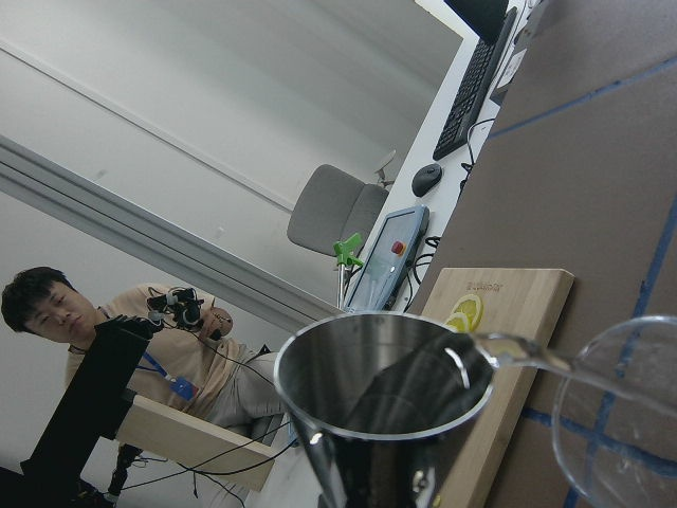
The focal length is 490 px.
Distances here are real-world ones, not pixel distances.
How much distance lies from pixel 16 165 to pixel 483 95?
3.316ft

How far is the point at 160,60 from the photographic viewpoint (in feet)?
8.408

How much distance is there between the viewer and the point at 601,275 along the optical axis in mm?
458

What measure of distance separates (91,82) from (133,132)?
31.7 cm

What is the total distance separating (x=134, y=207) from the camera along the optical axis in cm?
63.9

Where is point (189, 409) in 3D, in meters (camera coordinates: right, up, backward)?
(-0.508, -0.519, -1.677)

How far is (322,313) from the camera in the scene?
0.708 metres

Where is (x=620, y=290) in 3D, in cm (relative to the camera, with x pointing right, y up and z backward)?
(24.6, -2.9, -43.0)

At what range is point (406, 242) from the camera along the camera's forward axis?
112.5cm

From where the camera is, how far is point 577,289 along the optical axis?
1.565 feet

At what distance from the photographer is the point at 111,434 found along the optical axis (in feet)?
3.935

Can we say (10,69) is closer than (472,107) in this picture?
No

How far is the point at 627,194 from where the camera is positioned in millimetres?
477

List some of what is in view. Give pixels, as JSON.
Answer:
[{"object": "glass", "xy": [623, 414]}, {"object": "jigger", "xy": [380, 386]}]

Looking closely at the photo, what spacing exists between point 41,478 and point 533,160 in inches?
49.60

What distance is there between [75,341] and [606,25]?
1.684m

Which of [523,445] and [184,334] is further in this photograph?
[184,334]

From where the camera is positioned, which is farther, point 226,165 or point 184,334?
point 226,165
